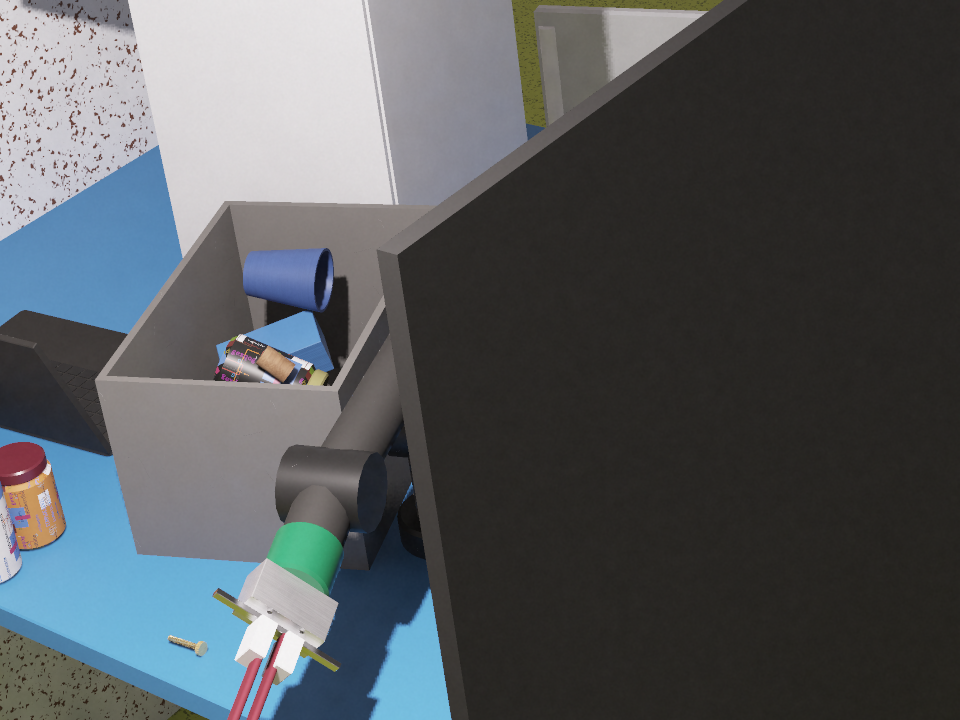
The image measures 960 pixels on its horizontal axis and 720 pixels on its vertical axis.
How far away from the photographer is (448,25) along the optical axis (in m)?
2.606

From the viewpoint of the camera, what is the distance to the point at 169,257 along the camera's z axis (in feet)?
9.574

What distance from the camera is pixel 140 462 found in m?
2.287

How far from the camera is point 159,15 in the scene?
97.73 inches

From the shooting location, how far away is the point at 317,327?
243.0cm

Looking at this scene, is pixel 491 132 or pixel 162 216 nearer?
pixel 491 132

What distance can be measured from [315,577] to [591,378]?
0.301 metres

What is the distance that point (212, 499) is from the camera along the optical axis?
229.0cm

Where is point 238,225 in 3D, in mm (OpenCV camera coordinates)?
(-277, -154, 2553)

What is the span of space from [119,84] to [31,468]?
93.1 cm

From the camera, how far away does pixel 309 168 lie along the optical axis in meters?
2.523

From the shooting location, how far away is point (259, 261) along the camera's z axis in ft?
7.954

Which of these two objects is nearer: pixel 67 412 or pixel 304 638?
pixel 304 638

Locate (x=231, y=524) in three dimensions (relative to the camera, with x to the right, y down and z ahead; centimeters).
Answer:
(-25.7, 17.0, 230.2)

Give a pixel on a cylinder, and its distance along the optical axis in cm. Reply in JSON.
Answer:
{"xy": [275, 364], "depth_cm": 230.9}

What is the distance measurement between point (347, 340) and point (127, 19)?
758 mm

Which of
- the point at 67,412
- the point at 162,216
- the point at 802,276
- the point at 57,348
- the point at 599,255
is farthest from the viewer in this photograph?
the point at 162,216

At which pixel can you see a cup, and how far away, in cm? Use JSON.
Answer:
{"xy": [291, 277], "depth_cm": 240.7}

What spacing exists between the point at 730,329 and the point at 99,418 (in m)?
0.840
